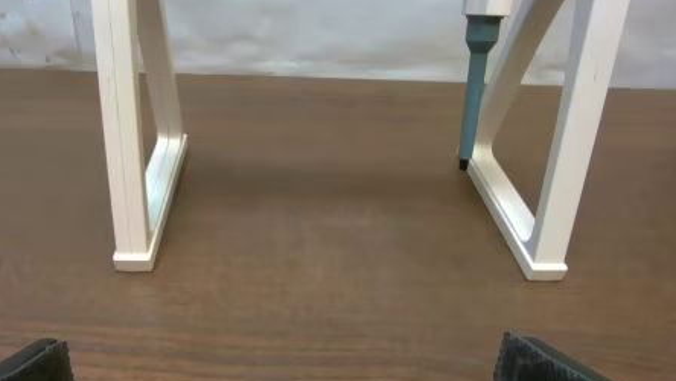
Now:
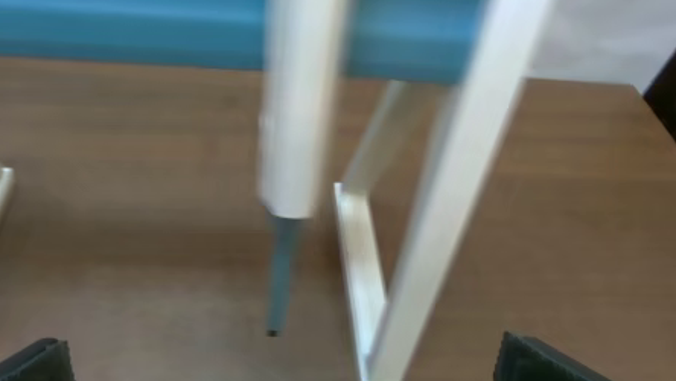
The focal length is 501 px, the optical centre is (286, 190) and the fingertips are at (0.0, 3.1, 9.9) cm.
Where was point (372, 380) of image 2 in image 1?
[536, 257]
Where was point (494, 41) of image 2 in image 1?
out of view
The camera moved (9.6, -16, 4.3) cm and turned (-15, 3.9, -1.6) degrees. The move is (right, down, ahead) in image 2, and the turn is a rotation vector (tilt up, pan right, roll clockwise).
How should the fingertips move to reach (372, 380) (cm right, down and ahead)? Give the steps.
In image 1: (536, 257)
Lens distortion: small
Corrected for the turn = (536, 257) rotated by (15, -3.9, 1.6) degrees = (494, 131)
Parallax in y = 131 − 380 = -249 px
Pixels from centre = 131 − 190 = -59 px
Depth = (focal length × move down − pixels from centre × move ahead) / parallax = (501 × (-16) − (-59) × 4.3) / (-249) = (-8016 − (-253.7)) / (-249) = -7762.3 / (-249) = 31.2 cm
Right of the camera = (x − centre x) × depth / focal length = (372 − 286) × 31.2 / 501 = 5.4 cm
Down from the camera = (y − centre y) × depth / focal length = (380 − 190) × 31.2 / 501 = 11.8 cm
From the fingertips = (right, down, depth) − fingertips = (5.4, 11.8, 31.2) − (0.0, 3.1, 9.9) = (5.4, 8.7, 21.3) cm
Between the fingers? no
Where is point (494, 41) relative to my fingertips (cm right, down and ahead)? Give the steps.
In image 1: out of view, so can't triangulate
Depth by eye ≈ 17.9 cm
Right of the camera = (x − centre x) × depth / focal length = (494 − 286) × 17.9 / 501 = 7.4 cm
Down from the camera = (y − centre y) × depth / focal length = (41 − 190) × 17.9 / 501 = -5.3 cm
From the fingertips = (right, down, depth) − fingertips = (7.4, -5.3, 17.9) − (0.0, 3.1, 9.9) = (7.4, -8.4, 8.0) cm
Between the fingers? no
